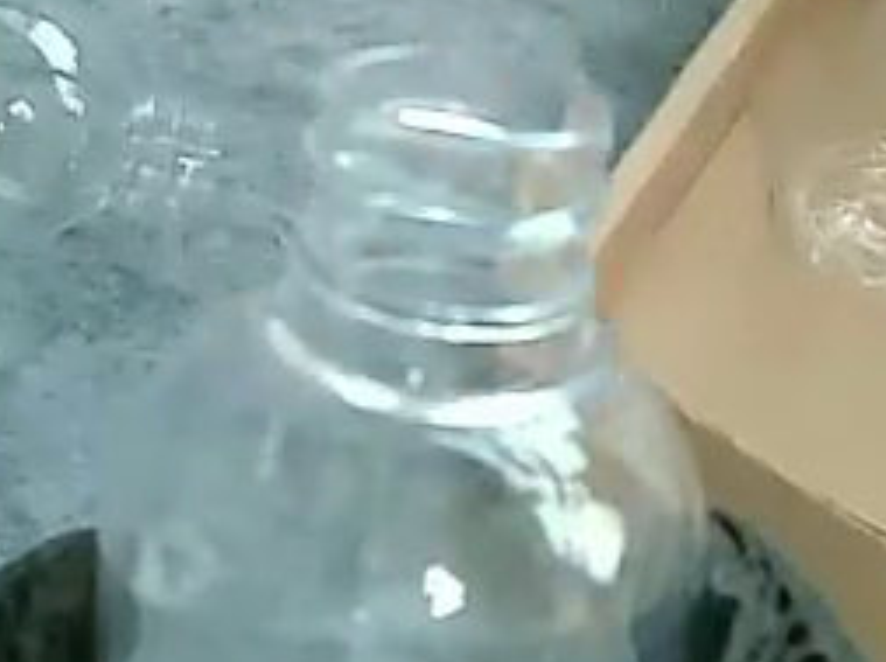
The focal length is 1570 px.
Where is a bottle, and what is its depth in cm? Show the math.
Position in the image: (411, 544)
Endpoints: (107, 564), (690, 607)
Size in the image = sqrt((690 - 107)^2 + (607 - 564)^2) = 585 px
Actual size: about 4.5 cm
Depth = focal length * actual size / size in the image = 1570 * 4.5 / 585 = 12.1 cm
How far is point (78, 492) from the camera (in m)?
0.25
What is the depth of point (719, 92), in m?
0.28
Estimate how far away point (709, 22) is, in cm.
32.9
